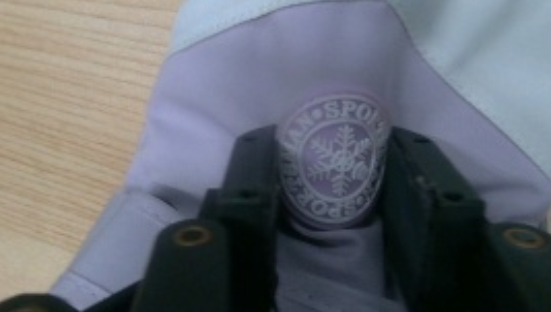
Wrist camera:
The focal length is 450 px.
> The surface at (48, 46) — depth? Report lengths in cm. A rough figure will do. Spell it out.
Fourteen centimetres
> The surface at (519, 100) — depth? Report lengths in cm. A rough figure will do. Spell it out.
Eight centimetres
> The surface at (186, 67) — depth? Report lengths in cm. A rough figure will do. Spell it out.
Nine centimetres
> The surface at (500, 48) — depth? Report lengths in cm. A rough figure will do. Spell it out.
Eight centimetres
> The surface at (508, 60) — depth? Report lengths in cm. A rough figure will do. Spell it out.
Eight centimetres
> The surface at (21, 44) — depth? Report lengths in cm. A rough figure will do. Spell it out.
Fourteen centimetres
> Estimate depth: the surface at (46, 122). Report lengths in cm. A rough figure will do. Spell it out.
Fourteen centimetres
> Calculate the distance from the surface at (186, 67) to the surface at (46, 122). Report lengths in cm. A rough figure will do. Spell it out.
Seven centimetres
